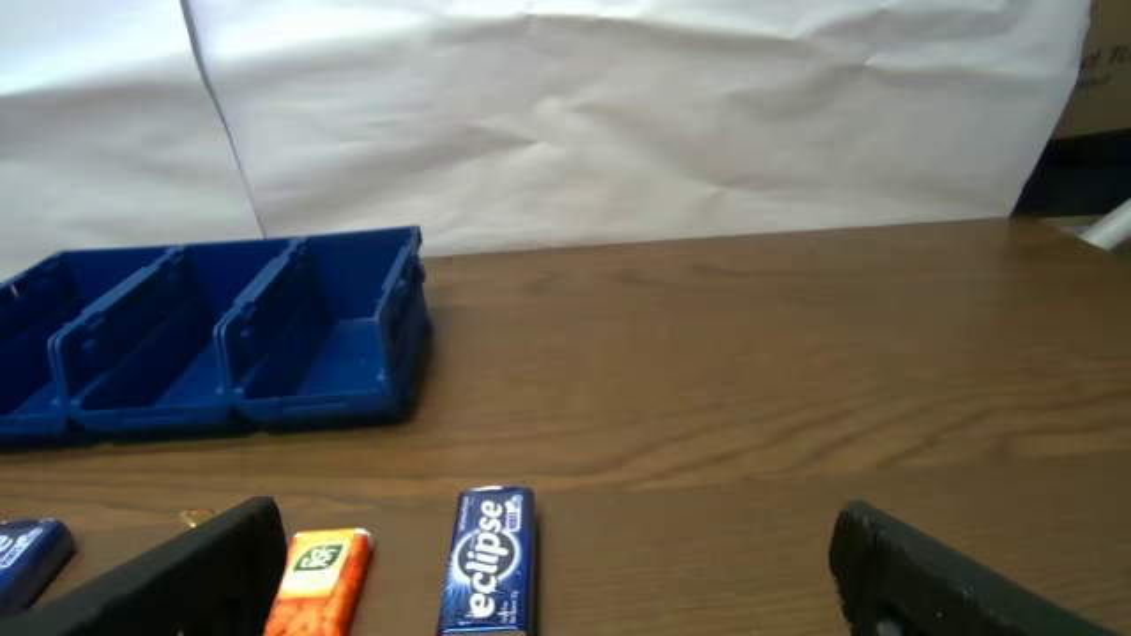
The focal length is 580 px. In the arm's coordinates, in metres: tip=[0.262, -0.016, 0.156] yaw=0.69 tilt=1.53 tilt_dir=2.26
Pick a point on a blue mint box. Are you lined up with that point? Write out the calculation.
Blue mint box: at (488, 589)
Going straight down, the gripper lands: below the image
Offset right in the image ≈ -0.044 m
Offset up in the image ≈ 0.084 m
Image right, in the arm's axes = (cos(yaw), sin(yaw)) = (cos(0.69), sin(0.69)) = (0.771, 0.637)
Image up, in the arm's axes = (-sin(yaw), cos(yaw)) = (-0.637, 0.771)
Move = offset right × image right + offset up × image up = -0.044 × (0.771, 0.637) + 0.084 × (-0.637, 0.771) = (-0.087, 0.037) m
New position = tip + move = (0.262, -0.016) + (-0.087, 0.037) = (0.175, 0.021) m
Distance to move = √((-0.087)² + 0.037²) = 0.095 m
Lined up (within 0.02 m)? 0.095 ≥ 0.02, so no
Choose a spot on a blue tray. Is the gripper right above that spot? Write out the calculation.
Blue tray: at (163, 336)
Going straight down, the gripper lands: below the image
Offset right in the image ≈ -0.310 m
Offset up in the image ≈ 0.284 m
Image right, in the arm's axes = (cos(yaw), sin(yaw)) = (cos(0.69), sin(0.69)) = (0.771, 0.637)
Image up, in the arm's axes = (-sin(yaw), cos(yaw)) = (-0.637, 0.771)
Move = offset right × image right + offset up × image up = -0.310 × (0.771, 0.637) + 0.284 × (-0.637, 0.771) = (-0.420, 0.021) m
New position = tip + move = (0.262, -0.016) + (-0.420, 0.021) = (-0.158, 0.005) m
Distance to move = √((-0.420)² + 0.021²) = 0.421 m
Lined up (within 0.02 m)? 0.421 ≥ 0.02, so no
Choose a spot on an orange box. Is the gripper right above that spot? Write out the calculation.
Orange box: at (327, 555)
Going straight down, the gripper lands: below the image
Offset right in the image ≈ -0.125 m
Offset up in the image ≈ 0.107 m
Image right, in the arm's axes = (cos(yaw), sin(yaw)) = (cos(0.69), sin(0.69)) = (0.771, 0.637)
Image up, in the arm's axes = (-sin(yaw), cos(yaw)) = (-0.637, 0.771)
Move = offset right × image right + offset up × image up = -0.125 × (0.771, 0.637) + 0.107 × (-0.637, 0.771) = (-0.165, 0.003) m
New position = tip + move = (0.262, -0.016) + (-0.165, 0.003) = (0.097, -0.013) m
Distance to move = √((-0.165)² + 0.003²) = 0.165 m
Lined up (within 0.02 m)? 0.165 ≥ 0.02, so no
